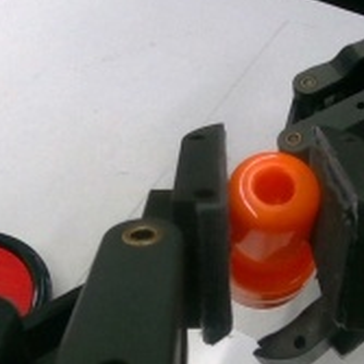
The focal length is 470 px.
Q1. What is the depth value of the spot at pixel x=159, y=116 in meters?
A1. ~0.296 metres

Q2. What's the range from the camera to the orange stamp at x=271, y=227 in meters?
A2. ~0.093 metres

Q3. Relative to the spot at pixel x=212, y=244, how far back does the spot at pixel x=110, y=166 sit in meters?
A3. ~0.181 metres

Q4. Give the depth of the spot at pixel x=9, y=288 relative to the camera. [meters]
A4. ~0.188 metres

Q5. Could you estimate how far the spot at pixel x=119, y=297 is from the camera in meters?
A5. ~0.062 metres

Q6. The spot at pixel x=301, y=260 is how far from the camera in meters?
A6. ~0.098 metres

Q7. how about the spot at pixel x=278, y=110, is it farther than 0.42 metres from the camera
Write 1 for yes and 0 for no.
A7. 0

